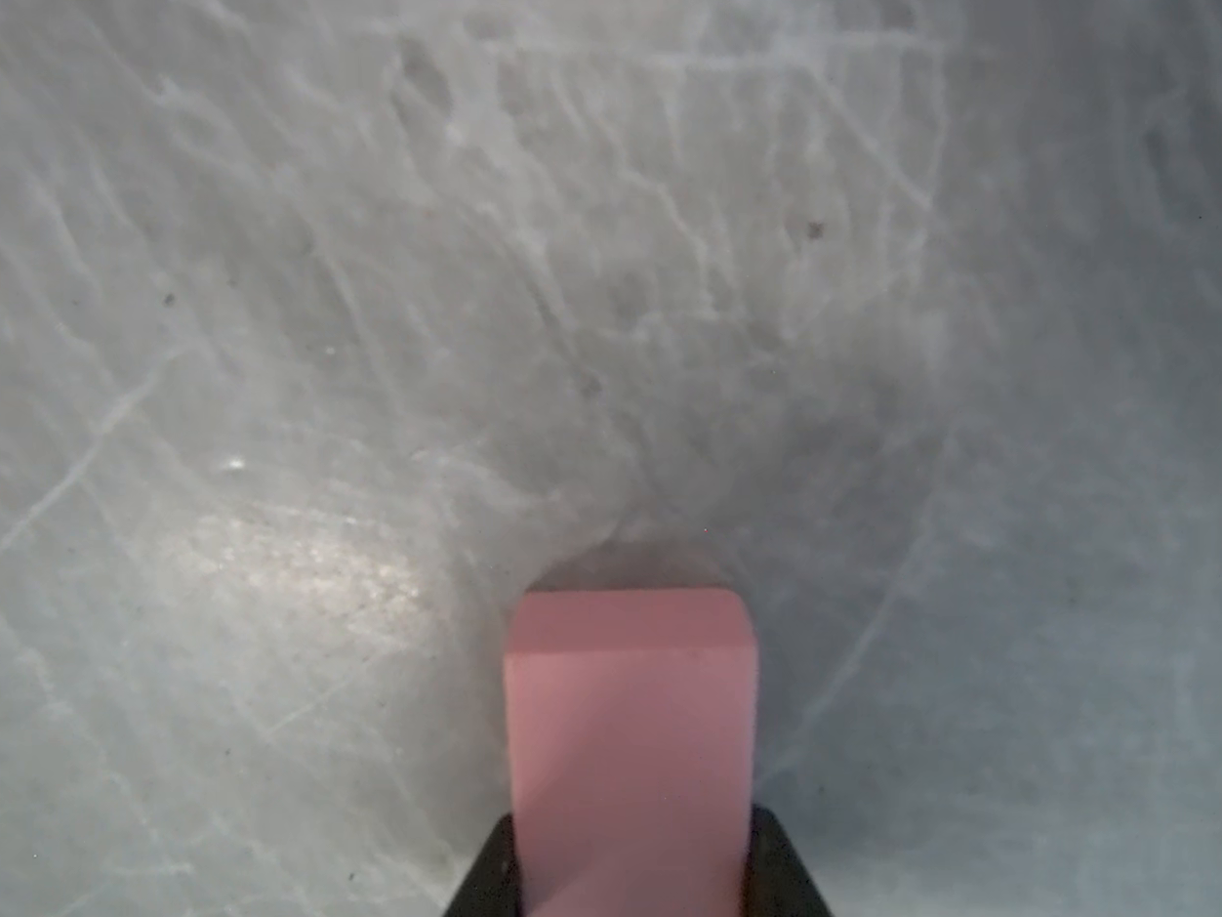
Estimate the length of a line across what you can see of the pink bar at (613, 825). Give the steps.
Actual size ≈ 2.8 cm
Edges: (515, 828), (748, 823)
Size in pixels = √((748 − 515)² + (828 − 823)²) = 233 px
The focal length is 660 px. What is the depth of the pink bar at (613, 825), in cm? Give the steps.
Depth = focal length × actual size / size in pixels = 660 × 2.8 / 233 = 7.9 cm
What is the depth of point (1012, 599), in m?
0.091
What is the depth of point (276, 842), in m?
0.098
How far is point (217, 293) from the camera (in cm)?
7.7
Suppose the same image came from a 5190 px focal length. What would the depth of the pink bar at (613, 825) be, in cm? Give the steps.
Depth = focal length × actual size / size in pixels = 5190 × 2.8 / 233 = 62.4 cm
